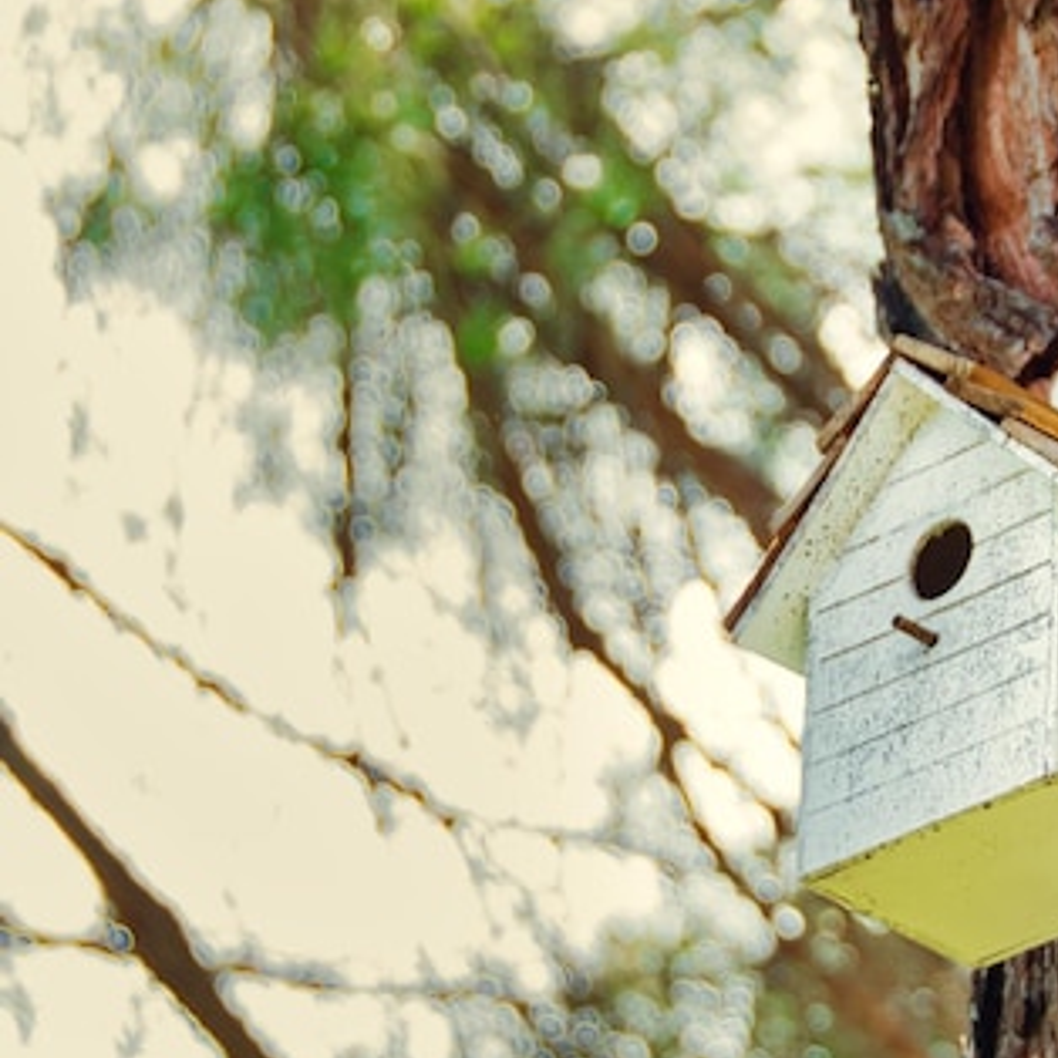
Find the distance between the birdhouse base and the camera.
1.7 m
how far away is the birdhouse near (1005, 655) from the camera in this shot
1.7 m
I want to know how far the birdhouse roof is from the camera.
1.7 m
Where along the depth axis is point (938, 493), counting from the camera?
1.7 m
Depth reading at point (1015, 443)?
1.7 m
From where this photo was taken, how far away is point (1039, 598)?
1.6 m
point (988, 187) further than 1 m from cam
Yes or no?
yes
